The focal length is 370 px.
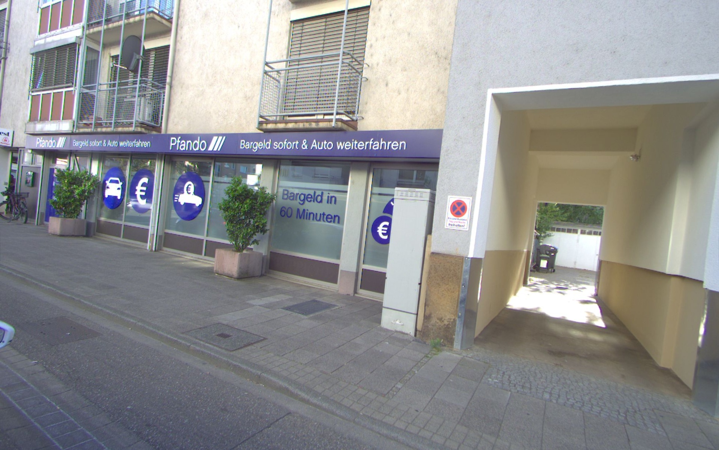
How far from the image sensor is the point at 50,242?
9.29 meters

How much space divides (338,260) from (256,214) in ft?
6.39

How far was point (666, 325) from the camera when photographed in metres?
5.03

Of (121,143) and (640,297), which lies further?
(121,143)

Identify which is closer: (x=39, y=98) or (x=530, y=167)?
(x=530, y=167)

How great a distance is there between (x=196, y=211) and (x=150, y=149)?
1.88 metres

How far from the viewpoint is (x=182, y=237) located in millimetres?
9313

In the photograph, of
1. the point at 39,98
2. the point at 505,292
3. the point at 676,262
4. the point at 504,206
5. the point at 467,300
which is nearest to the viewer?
the point at 467,300

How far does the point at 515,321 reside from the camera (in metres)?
6.72

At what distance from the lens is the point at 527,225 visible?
37.0 ft

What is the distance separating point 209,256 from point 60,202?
533 cm

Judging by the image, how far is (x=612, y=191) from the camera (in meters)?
11.7

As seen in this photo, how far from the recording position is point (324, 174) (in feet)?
33.2

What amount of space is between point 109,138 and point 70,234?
3005 millimetres

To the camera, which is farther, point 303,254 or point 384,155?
point 303,254

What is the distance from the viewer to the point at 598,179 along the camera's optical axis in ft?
41.6

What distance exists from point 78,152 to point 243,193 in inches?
311

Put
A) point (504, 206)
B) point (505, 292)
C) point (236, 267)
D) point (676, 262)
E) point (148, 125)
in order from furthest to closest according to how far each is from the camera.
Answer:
point (148, 125) > point (505, 292) > point (236, 267) > point (504, 206) > point (676, 262)

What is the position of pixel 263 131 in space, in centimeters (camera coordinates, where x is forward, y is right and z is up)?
(749, -197, 201)

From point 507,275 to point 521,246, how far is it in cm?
263

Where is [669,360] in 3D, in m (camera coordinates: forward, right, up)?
(4.91, 4.10, -1.60)

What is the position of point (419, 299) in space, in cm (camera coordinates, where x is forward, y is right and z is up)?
(488, 78, -82)

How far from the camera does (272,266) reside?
312 inches
